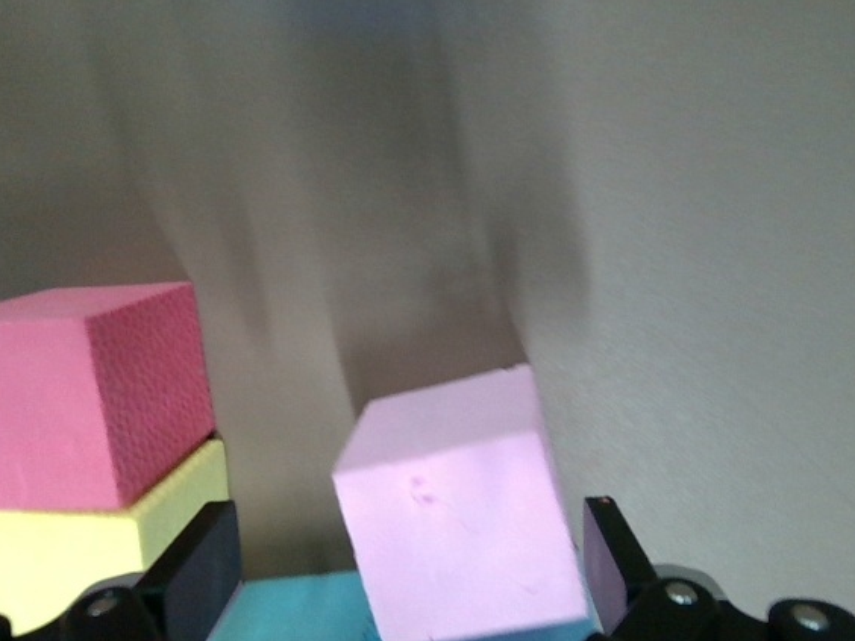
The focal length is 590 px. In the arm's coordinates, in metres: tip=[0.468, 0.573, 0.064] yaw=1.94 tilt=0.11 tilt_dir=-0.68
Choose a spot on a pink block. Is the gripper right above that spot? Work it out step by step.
Pink block: at (441, 475)
Spot straight below the gripper: (412, 505)
Gap right in the image ~ 0.010 m
Gap up in the image ~ 0.013 m
Image right, in the arm's axes = (cos(yaw), sin(yaw)) = (cos(1.94), sin(1.94)) = (-0.361, 0.933)
Image up, in the arm's axes = (-sin(yaw), cos(yaw)) = (-0.933, -0.361)
Move = gap right * image right + gap up * image up = 0.010 * (-0.361, 0.933) + 0.013 * (-0.933, -0.361) = (-0.016, 0.005) m
New position = tip + move = (0.468, 0.573) + (-0.016, 0.005) = (0.452, 0.578) m
Distance to move = sqrt((-0.016)**2 + 0.005**2) = 0.017 m
Lined up (within 0.02 m)? 0.017 < 0.02, so yes
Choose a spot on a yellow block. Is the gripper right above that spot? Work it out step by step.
Yellow block: at (34, 558)
Spot straight below the gripper: (412, 505)
Gap right in the image ~ -0.120 m
Gap up in the image ~ -0.024 m
Image right, in the arm's axes = (cos(yaw), sin(yaw)) = (cos(1.94), sin(1.94)) = (-0.361, 0.933)
Image up, in the arm's axes = (-sin(yaw), cos(yaw)) = (-0.933, -0.361)
Move = gap right * image right + gap up * image up = -0.120 * (-0.361, 0.933) + (-0.024) * (-0.933, -0.361) = (0.066, -0.103) m
New position = tip + move = (0.468, 0.573) + (0.066, -0.103) = (0.534, 0.470) m
Distance to move = sqrt(0.066**2 + (-0.103)**2) = 0.122 m
Lined up (within 0.02 m)? 0.122 >= 0.02, so no
